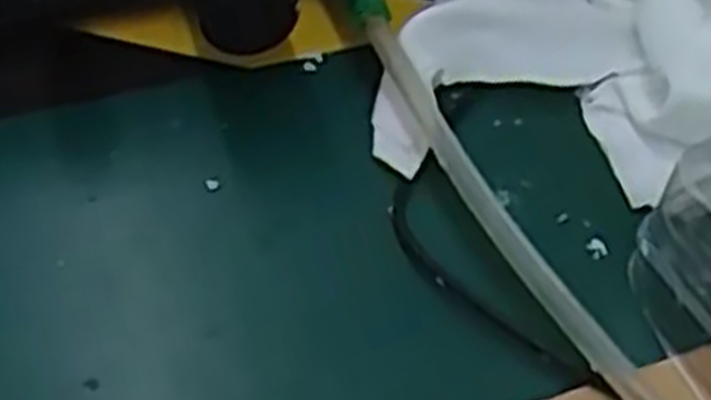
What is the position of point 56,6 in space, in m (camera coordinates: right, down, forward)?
(-0.087, -0.056, 0.322)

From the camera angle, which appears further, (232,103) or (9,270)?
(232,103)

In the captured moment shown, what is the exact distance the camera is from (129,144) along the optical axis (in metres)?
0.30

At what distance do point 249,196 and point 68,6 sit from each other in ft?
0.28

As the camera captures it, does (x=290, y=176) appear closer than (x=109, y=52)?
Yes

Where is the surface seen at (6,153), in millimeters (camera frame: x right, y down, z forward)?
(-93, -12, 299)

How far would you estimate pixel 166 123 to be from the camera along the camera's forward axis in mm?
307

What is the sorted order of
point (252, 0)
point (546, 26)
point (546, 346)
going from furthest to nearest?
point (546, 26) > point (252, 0) > point (546, 346)

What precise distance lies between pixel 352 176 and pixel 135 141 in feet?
0.19

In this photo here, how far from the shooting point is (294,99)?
12.60 inches

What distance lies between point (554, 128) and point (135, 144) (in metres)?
0.11

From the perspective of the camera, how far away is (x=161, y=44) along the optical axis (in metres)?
0.33

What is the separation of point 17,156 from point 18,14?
47 millimetres

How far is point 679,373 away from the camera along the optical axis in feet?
0.85

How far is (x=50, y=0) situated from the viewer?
12.56 inches

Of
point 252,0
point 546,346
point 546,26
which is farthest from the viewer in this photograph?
point 546,26

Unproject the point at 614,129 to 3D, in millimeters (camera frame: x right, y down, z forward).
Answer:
(69, -19, 310)

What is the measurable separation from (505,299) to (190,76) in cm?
11.3

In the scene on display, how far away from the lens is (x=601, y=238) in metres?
0.29

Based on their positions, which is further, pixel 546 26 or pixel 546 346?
pixel 546 26

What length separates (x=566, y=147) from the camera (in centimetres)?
30.4

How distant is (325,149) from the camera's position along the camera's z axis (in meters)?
0.30

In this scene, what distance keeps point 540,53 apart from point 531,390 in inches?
4.26
